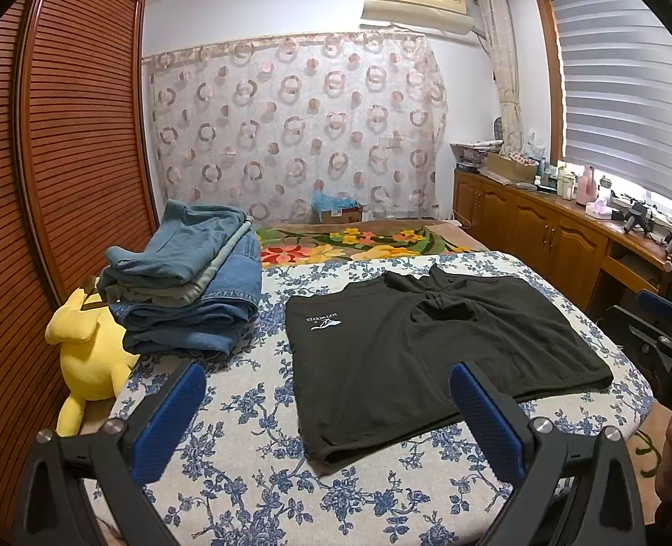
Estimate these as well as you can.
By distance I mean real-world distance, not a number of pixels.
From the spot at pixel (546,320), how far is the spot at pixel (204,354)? 46.8 centimetres
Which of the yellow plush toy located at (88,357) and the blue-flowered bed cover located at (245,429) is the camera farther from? The yellow plush toy
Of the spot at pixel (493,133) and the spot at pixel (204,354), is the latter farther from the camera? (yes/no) No
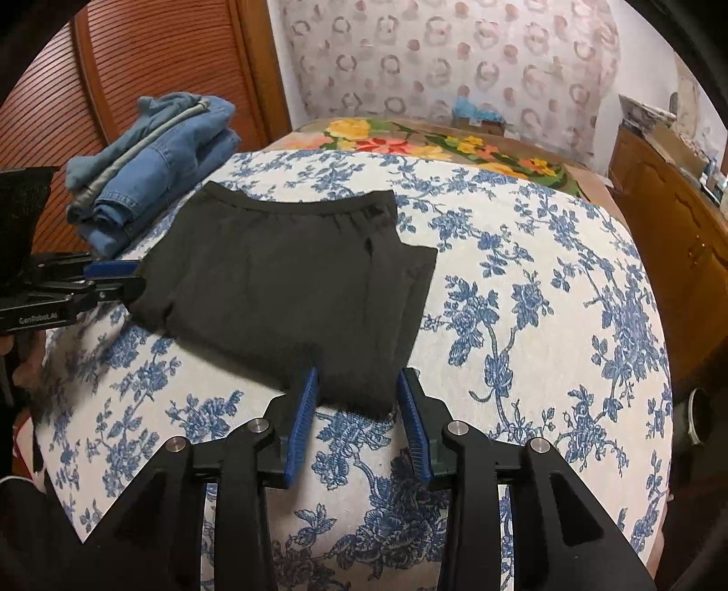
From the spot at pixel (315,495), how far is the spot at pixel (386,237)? 15.7 centimetres
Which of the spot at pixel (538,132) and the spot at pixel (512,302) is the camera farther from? The spot at pixel (538,132)
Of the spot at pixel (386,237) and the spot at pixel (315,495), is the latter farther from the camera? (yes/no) No
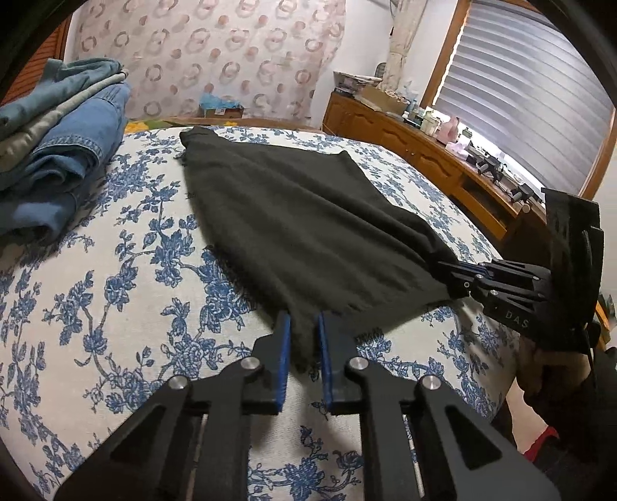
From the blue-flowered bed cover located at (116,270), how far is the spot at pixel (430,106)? 221.3 centimetres
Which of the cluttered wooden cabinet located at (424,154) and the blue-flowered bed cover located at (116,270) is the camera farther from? The cluttered wooden cabinet
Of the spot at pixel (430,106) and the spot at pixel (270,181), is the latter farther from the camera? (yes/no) No
